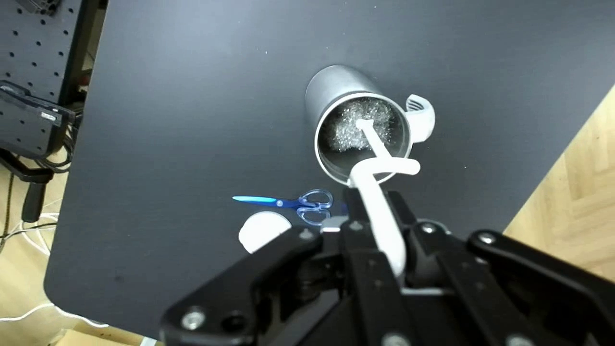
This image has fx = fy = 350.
What is the depth value of pixel (18, 51)?
a) 39 inches b) 19 inches
b)
What is the depth value of pixel (114, 180)?
a) 22 inches b) 114 inches c) 38 inches d) 66 inches
a)
What is the depth value of pixel (450, 91)?
a) 54 inches b) 88 inches c) 33 inches d) 20 inches
d)
What is the depth value of pixel (581, 170)?
a) 54 inches b) 30 inches
a)
What is the depth value of pixel (471, 69)?
a) 20 inches b) 12 inches c) 33 inches d) 7 inches
a)
What is the depth value of pixel (502, 182)?
a) 15 inches b) 33 inches c) 23 inches
c)
